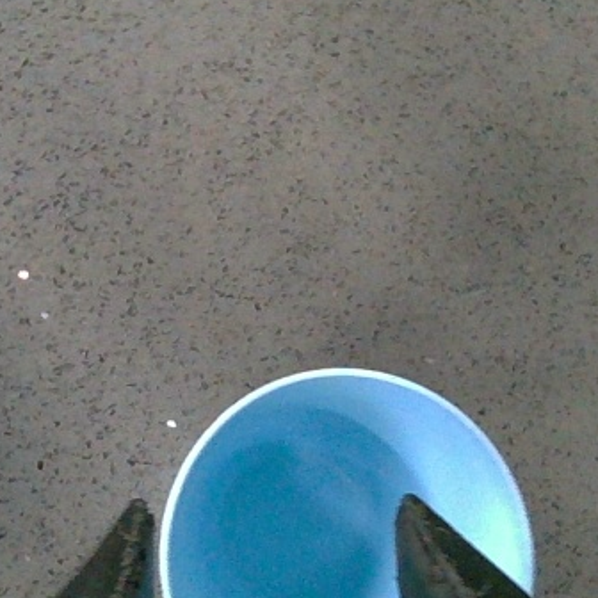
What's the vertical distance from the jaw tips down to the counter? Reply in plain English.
The tool tip's height over the counter is 0.135 m.
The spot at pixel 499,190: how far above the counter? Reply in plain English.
Relative to the counter, the height of the spot at pixel 499,190 is 0.000 m.
